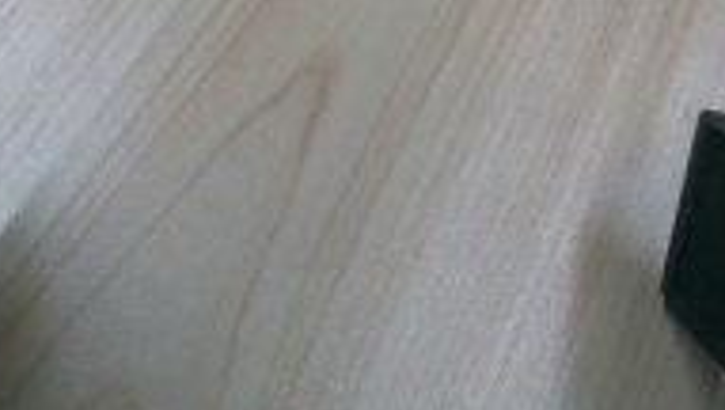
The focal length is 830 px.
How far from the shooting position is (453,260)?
10.3cm

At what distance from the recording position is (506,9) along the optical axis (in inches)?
4.63

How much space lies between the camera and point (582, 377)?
0.100m

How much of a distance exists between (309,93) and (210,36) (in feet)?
0.052

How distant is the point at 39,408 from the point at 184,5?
0.056 metres

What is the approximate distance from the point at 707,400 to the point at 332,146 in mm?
53

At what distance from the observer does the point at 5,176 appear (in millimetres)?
99

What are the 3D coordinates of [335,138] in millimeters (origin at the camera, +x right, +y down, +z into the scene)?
(-4, -9, 107)

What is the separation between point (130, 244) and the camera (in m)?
0.098

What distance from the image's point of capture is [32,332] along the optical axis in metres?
0.093

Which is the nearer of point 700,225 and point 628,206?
point 700,225

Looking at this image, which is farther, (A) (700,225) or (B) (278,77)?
(B) (278,77)

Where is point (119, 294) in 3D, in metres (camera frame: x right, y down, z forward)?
(-0.029, 0.011, 0.096)

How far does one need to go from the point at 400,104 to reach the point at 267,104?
0.018 meters

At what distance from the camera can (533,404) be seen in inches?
3.84

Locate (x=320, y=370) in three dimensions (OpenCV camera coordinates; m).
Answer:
(-0.005, 0.019, 0.096)

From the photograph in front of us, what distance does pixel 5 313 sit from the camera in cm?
9.3

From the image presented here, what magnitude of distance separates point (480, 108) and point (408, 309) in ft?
0.097

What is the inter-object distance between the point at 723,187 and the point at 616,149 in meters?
0.029

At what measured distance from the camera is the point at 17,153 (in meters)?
0.101
